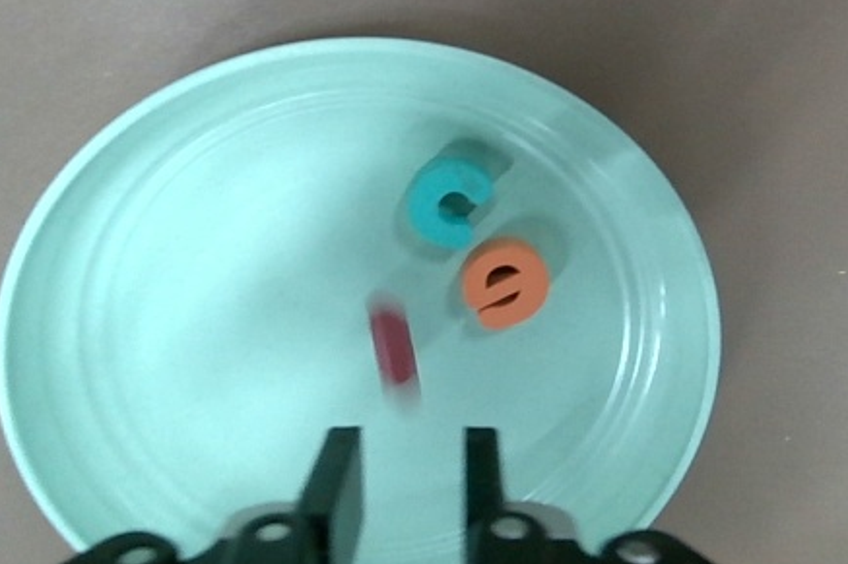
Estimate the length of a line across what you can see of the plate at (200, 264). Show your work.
Real size ≈ 19.2 cm
Edges: (31, 215), (694, 445)
Apparent size = √((694 − 31)² + (445 − 215)²) = 702 px
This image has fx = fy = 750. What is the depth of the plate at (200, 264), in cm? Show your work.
Distance = focal length × real size ÷ apparent size = 750 × 19.2 ÷ 702 = 20.5 cm
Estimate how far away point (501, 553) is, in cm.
11.1
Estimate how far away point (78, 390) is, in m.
0.21
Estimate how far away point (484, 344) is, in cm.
22.5
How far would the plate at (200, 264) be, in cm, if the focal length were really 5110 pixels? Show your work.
Distance = focal length × real size ÷ apparent size = 5110 × 19.2 ÷ 702 = 139.8 cm
